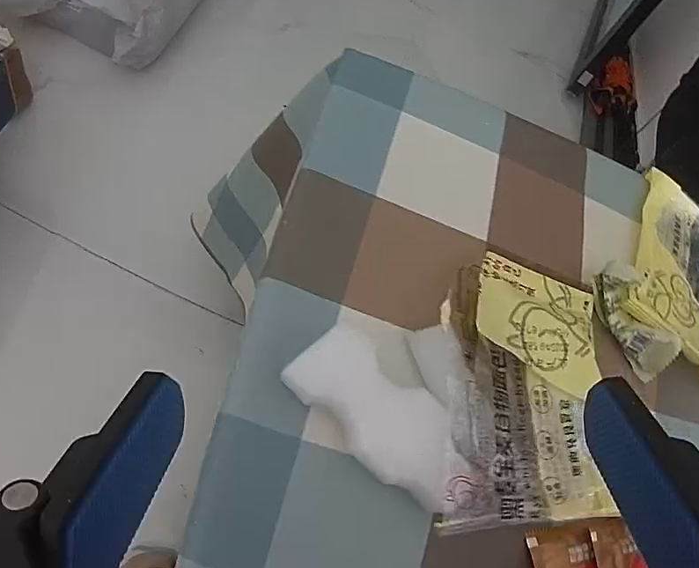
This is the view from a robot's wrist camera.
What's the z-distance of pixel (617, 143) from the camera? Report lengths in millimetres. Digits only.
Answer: 960
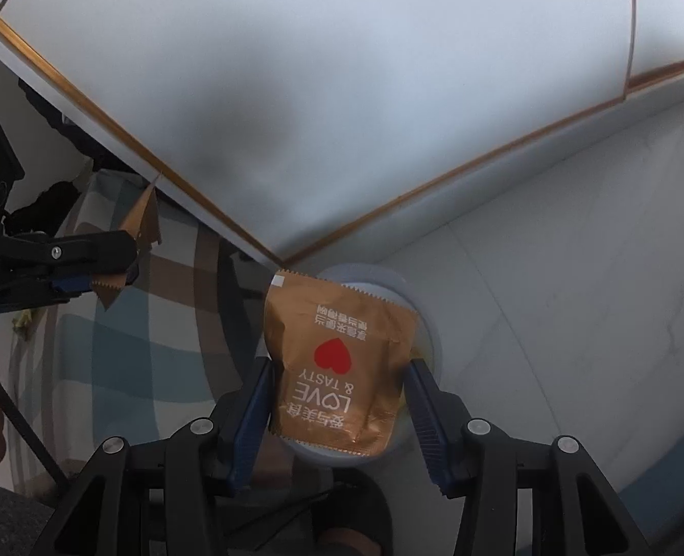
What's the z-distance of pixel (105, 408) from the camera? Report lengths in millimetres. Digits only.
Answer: 174
